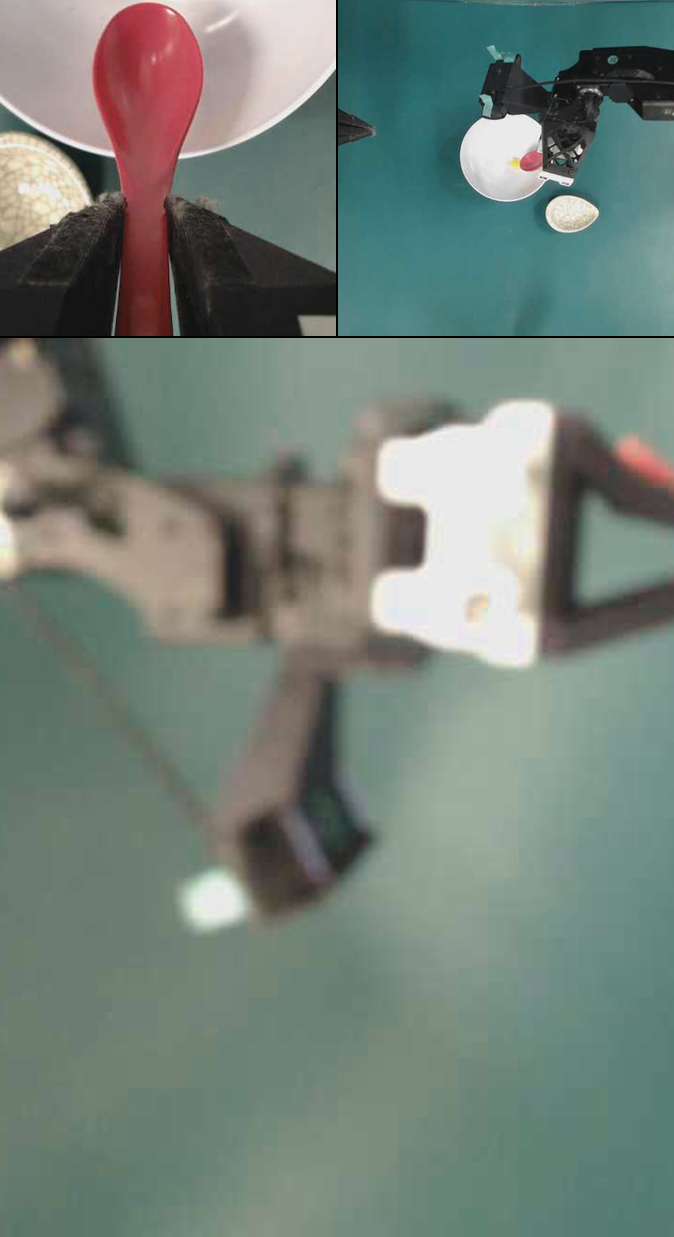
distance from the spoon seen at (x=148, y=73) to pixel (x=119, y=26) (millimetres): 18
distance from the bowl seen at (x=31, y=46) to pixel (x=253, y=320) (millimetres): 171
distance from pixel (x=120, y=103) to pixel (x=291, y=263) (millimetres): 97
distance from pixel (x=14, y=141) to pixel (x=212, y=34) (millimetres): 104
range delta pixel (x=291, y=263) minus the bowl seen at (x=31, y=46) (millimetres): -128
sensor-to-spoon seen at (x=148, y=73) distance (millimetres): 182
